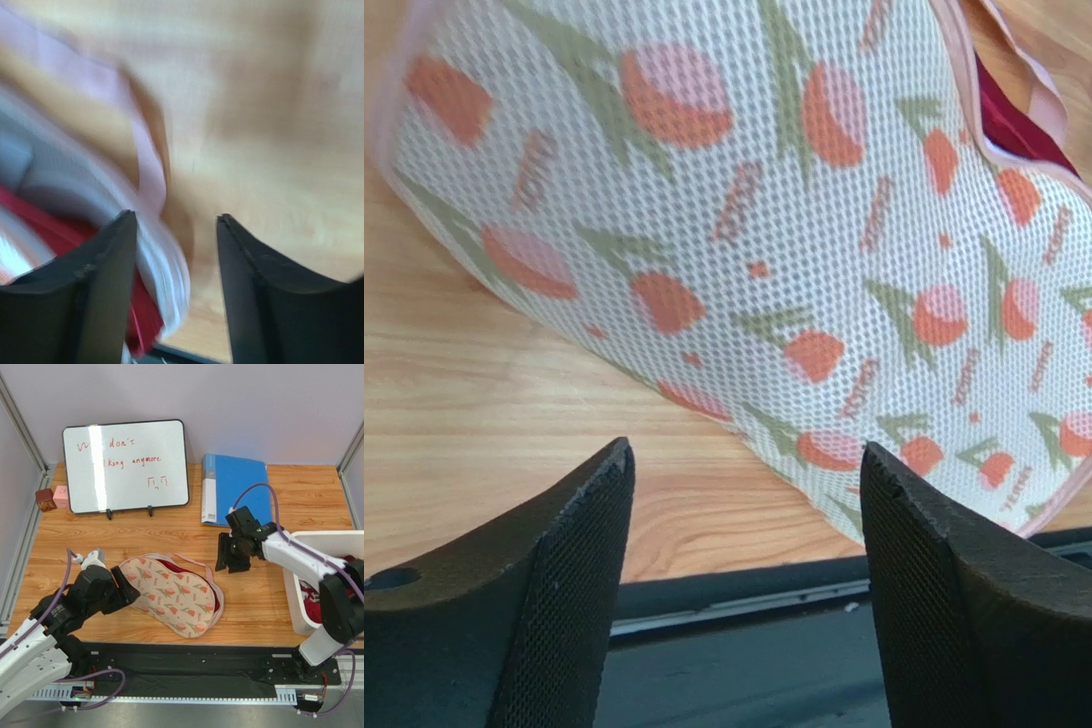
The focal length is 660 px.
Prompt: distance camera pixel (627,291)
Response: About 18.5cm.

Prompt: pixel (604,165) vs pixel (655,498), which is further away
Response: Pixel (655,498).

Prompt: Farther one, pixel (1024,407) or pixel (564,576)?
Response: Pixel (1024,407).

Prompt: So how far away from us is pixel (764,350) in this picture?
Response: About 20.2cm.

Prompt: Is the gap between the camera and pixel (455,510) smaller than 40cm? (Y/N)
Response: Y.

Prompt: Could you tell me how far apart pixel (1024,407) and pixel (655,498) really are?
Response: About 15.9cm.

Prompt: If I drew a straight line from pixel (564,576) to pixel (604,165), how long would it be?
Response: About 10.5cm.

